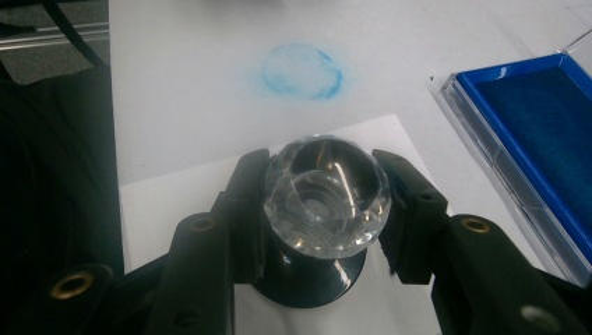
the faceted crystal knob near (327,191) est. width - 3.5 centimeters
